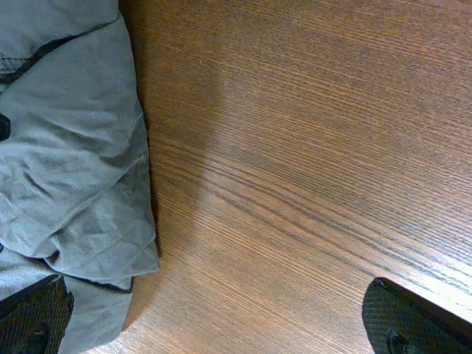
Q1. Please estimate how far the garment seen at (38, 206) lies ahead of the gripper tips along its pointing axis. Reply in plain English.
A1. The forward offset of the garment seen at (38, 206) from the gripper's fingertips along the tool axis is 14.0 cm.

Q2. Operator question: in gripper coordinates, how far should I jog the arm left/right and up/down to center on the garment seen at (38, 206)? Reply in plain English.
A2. In gripper coordinates, pointing the fingers straight at the garment seen at (38, 206) calls for a shift of 13.8 cm left and 5.2 cm down.

